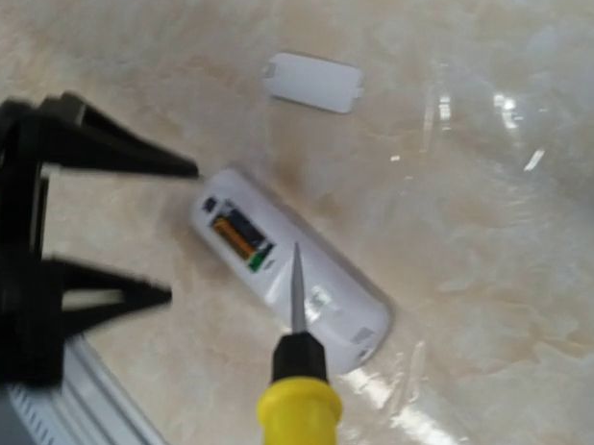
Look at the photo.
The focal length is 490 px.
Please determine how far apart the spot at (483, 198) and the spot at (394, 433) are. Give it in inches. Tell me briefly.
As the crow flies, the spot at (483, 198) to the spot at (394, 433) is 5 inches.
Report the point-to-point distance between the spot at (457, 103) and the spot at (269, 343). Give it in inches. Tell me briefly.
As the crow flies, the spot at (457, 103) to the spot at (269, 343) is 7 inches.
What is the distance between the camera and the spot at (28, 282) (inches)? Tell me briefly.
The range from the camera to the spot at (28, 282) is 6 inches.
